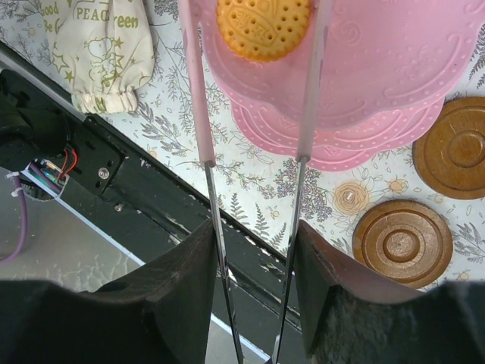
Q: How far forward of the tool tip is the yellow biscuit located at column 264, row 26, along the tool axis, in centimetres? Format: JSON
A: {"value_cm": 8.6}
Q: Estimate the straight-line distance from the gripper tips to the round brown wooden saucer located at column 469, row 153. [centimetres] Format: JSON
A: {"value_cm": 31.0}
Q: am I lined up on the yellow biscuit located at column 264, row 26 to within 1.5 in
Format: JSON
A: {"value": false}
